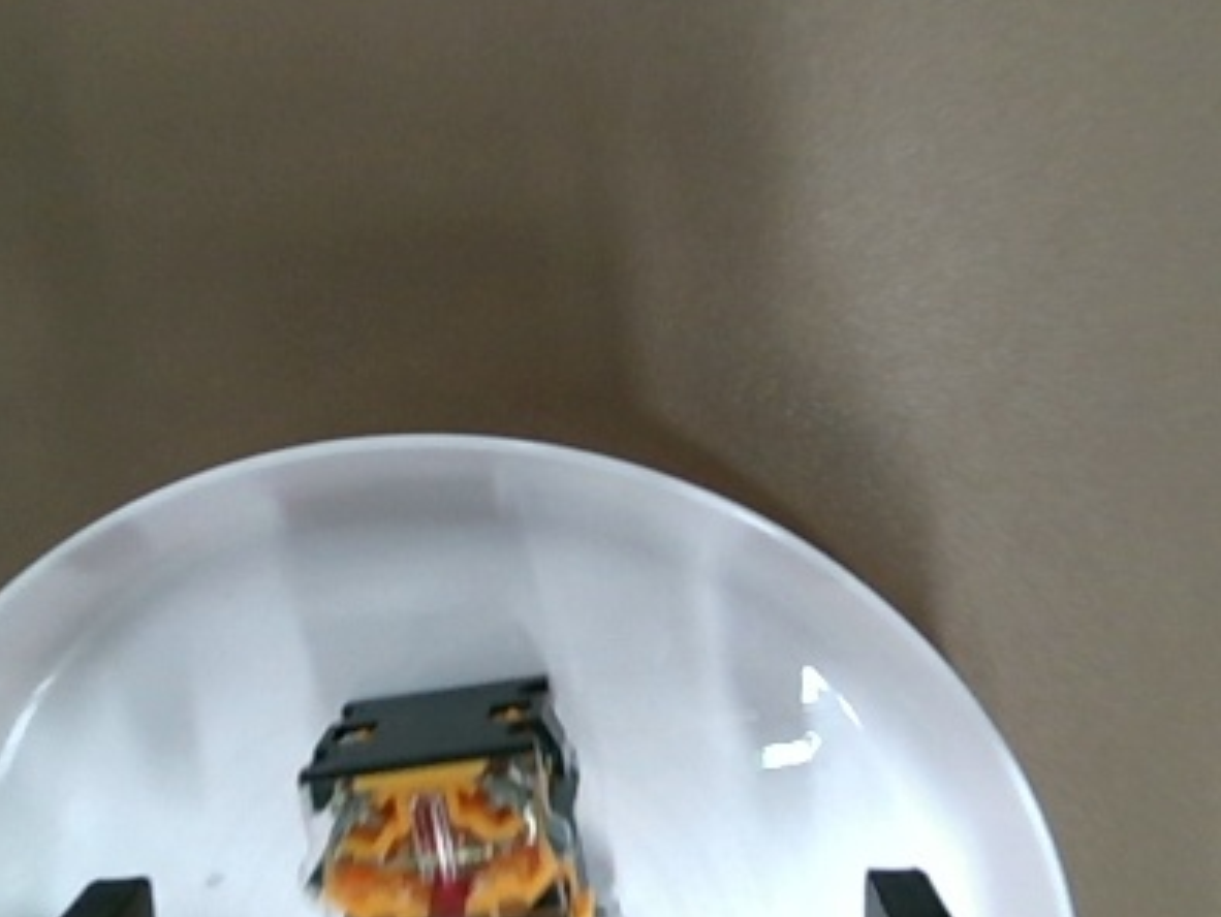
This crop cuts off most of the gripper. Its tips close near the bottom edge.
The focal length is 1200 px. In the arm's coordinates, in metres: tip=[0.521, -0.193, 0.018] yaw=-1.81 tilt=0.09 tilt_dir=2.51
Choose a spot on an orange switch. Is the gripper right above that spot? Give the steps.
Orange switch: pixel (450, 850)
Spot straight below the gripper: (511, 893)
Offset right in the image ~ -0.007 m
Offset up in the image ~ 0.010 m
Image right, in the arm's axes = (cos(yaw), sin(yaw)) = (cos(-1.81), sin(-1.81)) = (-0.237, -0.972)
Image up, in the arm's axes = (-sin(yaw), cos(yaw)) = (0.972, -0.237)
Move = offset right * image right + offset up * image up = -0.007 * (-0.237, -0.972) + 0.010 * (0.972, -0.237) = (0.011, 0.004) m
New position = tip + move = (0.521, -0.193) + (0.011, 0.004) = (0.532, -0.189) m
Length of the move = sqrt(0.011**2 + 0.004**2) = 0.012 m
Lined up (within 0.02 m)? 0.012 < 0.02, so yes
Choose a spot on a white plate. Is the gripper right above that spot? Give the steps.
White plate: pixel (153, 639)
Spot straight below the gripper: (511, 893)
Offset right in the image ~ -0.055 m
Offset up in the image ~ 0.030 m
Image right, in the arm's axes = (cos(yaw), sin(yaw)) = (cos(-1.81), sin(-1.81)) = (-0.237, -0.972)
Image up, in the arm's axes = (-sin(yaw), cos(yaw)) = (0.972, -0.237)
Move = offset right * image right + offset up * image up = -0.055 * (-0.237, -0.972) + 0.030 * (0.972, -0.237) = (0.042, 0.046) m
New position = tip + move = (0.521, -0.193) + (0.042, 0.046) = (0.563, -0.147) m
Length of the move = sqrt(0.042**2 + 0.046**2) = 0.062 m
Lined up (within 0.02 m)? 0.062 >= 0.02, so no
